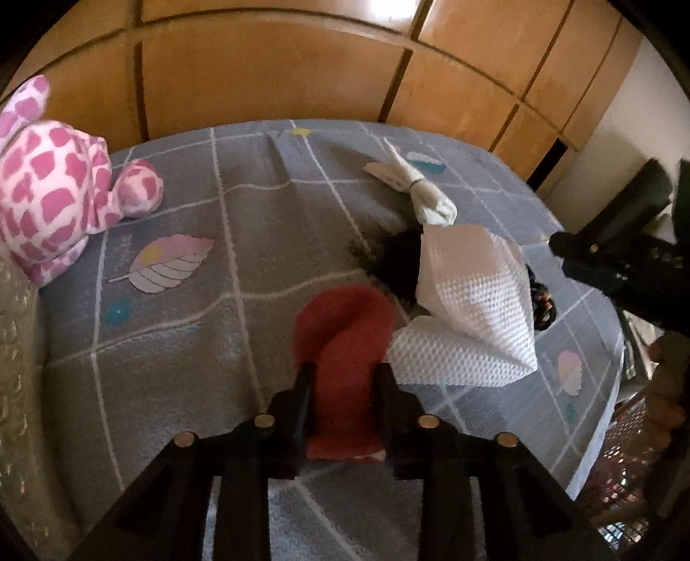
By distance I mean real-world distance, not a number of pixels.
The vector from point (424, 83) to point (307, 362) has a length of 19.2 in.
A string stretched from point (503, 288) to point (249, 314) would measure 6.1 in.
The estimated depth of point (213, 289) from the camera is 5.8 in.
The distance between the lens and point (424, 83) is 13.0 in.
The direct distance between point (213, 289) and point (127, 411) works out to 3.5 in.
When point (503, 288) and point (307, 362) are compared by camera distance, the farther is point (503, 288).
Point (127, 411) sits 3.8 in from the camera.
